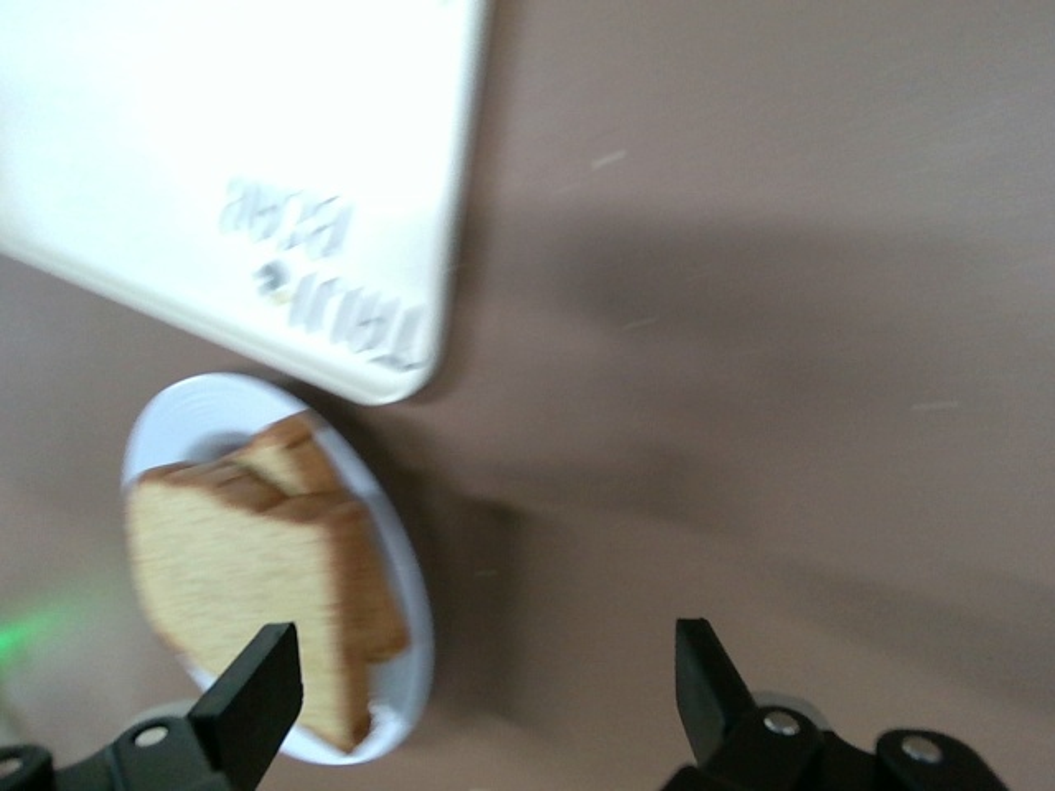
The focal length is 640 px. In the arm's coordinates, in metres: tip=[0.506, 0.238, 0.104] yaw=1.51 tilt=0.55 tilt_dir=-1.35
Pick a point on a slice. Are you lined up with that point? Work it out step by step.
Slice: at (236, 556)
Going straight down, the gripper lands at: (635, 489)
Offset right in the image ≈ -0.150 m
Offset up in the image ≈ -0.035 m
Image right, in the arm's axes = (cos(yaw), sin(yaw)) = (cos(1.51), sin(1.51)) = (0.061, 0.998)
Image up, in the arm's axes = (-sin(yaw), cos(yaw)) = (-0.998, 0.061)
Move = offset right × image right + offset up × image up = -0.150 × (0.061, 0.998) + (-0.035) × (-0.998, 0.061) = (0.026, -0.152) m
Target = tip + move = (0.506, 0.238) + (0.026, -0.152) = (0.532, 0.086) m
Distance to move = √(0.026² + (-0.152)²) = 0.154 m
Lined up (within 0.02 m)? 0.154 ≥ 0.02, so no
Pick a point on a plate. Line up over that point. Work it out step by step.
Plate: at (206, 416)
Going straight down, the gripper lands at: (635, 489)
Offset right in the image ≈ -0.217 m
Offset up in the image ≈ 0.008 m
Image right, in the arm's axes = (cos(yaw), sin(yaw)) = (cos(1.51), sin(1.51)) = (0.061, 0.998)
Image up, in the arm's axes = (-sin(yaw), cos(yaw)) = (-0.998, 0.061)
Move = offset right × image right + offset up × image up = -0.217 × (0.061, 0.998) + 0.008 × (-0.998, 0.061) = (-0.021, -0.216) m
Target = tip + move = (0.506, 0.238) + (-0.021, -0.216) = (0.485, 0.022) m
Distance to move = √((-0.021)² + (-0.216)²) = 0.217 m
Lined up already (within 0.02 m)? 0.217 ≥ 0.02, so no
